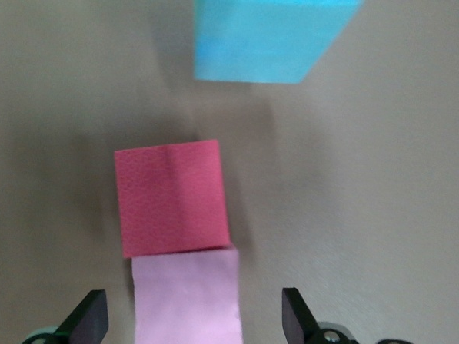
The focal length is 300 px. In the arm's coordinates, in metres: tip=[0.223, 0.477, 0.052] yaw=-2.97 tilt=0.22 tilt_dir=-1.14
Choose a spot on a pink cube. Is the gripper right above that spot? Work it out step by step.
Pink cube: at (187, 306)
Where the gripper would land: (195, 293)
Gap right in the image: about -0.004 m
Gap up in the image: about -0.006 m
Image right, in the arm's axes = (cos(yaw), sin(yaw)) = (cos(-2.97), sin(-2.97)) = (-0.985, -0.171)
Image up, in the arm's axes = (-sin(yaw), cos(yaw)) = (0.171, -0.985)
Move = gap right * image right + gap up * image up = -0.004 * (-0.985, -0.171) + (-0.006) * (0.171, -0.985) = (0.003, 0.007) m
Goal = tip + move = (0.223, 0.477) + (0.003, 0.007) = (0.226, 0.484) m
Length of the move = sqrt(0.003^2 + 0.007^2) = 0.008 m
Lined up (within 0.02 m)? 0.008 < 0.02, so yes
